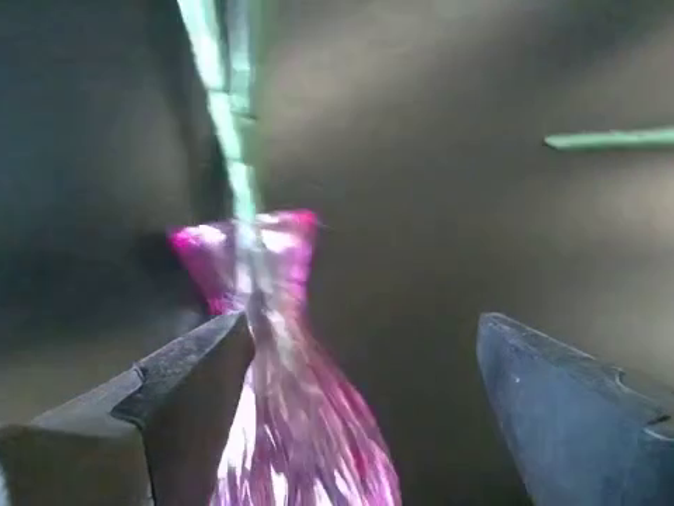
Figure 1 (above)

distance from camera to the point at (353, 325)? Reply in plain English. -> Approximately 16.1 cm.
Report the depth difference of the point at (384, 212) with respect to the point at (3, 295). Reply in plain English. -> Estimated 4.8 cm.
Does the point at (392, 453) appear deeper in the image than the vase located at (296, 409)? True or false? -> True.
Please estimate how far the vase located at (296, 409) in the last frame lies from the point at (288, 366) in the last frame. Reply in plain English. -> Around 1.2 cm.
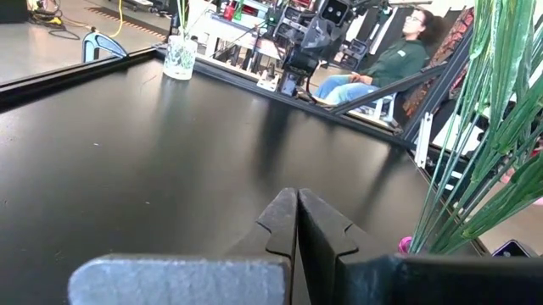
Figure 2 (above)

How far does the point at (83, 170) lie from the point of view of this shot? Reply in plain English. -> Around 30.7 cm.
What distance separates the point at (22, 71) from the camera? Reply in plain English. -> Estimated at 215.6 cm.
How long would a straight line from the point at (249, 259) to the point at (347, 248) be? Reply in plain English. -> Somewhere around 3.4 cm.
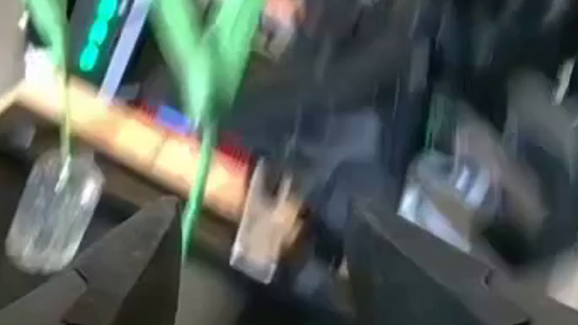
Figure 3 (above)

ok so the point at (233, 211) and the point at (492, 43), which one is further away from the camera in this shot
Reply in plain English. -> Probably the point at (233, 211).
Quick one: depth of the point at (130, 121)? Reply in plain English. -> That's 70.4 cm.
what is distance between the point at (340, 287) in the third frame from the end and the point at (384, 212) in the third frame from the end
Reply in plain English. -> Approximately 3.0 cm.
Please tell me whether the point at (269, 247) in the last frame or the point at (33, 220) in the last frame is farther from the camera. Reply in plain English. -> The point at (269, 247) in the last frame is more distant.
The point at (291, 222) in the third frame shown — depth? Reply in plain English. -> Looks like 68.5 cm.
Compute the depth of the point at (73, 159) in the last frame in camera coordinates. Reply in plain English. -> About 45.2 cm from the camera.
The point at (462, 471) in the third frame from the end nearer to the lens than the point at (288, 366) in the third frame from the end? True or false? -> False.
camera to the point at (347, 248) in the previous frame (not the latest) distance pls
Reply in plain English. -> Close to 6.1 cm.
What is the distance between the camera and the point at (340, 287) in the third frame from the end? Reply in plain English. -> Its depth is about 15.7 cm.
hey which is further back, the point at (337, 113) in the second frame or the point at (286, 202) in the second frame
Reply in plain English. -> It would be the point at (337, 113) in the second frame.
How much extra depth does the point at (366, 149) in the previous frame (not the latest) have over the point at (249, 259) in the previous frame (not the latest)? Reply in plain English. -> Roughly 61.0 cm.
